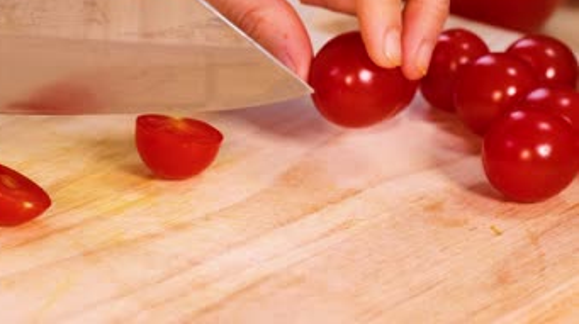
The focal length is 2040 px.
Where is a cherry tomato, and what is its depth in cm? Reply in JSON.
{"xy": [355, 83], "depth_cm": 56.0}
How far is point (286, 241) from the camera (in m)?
0.521
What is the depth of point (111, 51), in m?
0.543
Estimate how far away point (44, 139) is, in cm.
56.9
